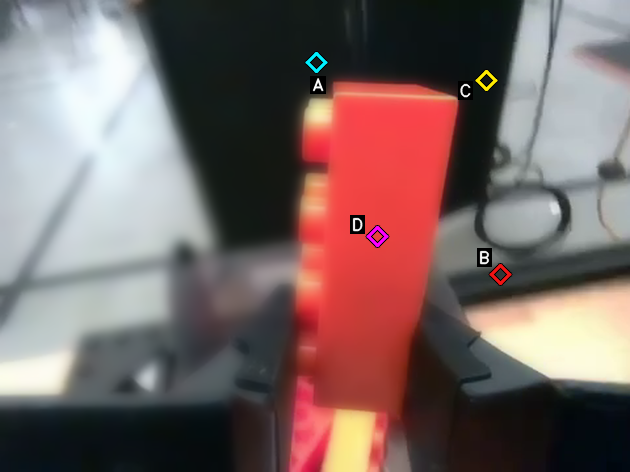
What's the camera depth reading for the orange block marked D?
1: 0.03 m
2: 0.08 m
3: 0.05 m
2

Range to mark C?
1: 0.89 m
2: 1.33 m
2

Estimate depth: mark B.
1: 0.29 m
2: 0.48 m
1

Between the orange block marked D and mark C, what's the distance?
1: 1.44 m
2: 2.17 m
1

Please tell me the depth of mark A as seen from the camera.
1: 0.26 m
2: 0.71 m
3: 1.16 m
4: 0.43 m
3

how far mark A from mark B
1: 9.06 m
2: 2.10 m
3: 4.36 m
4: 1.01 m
4

